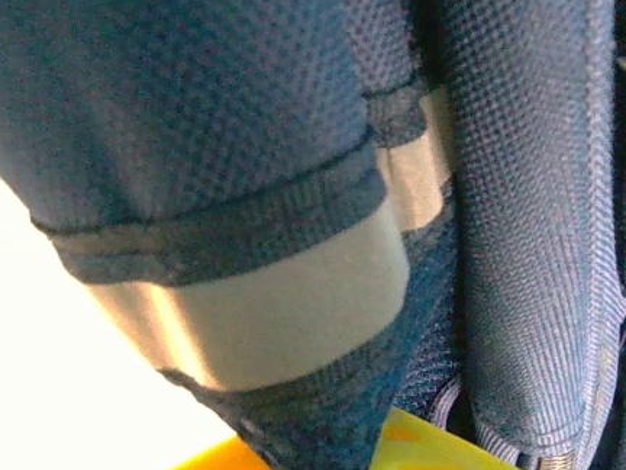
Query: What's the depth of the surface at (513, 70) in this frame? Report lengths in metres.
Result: roughly 0.061 metres
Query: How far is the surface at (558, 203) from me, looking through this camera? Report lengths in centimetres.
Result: roughly 6.9 centimetres
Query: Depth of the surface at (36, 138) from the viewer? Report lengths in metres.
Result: roughly 0.049 metres
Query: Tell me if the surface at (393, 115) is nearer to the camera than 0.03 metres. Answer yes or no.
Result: no
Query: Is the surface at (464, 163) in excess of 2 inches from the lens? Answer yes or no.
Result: yes
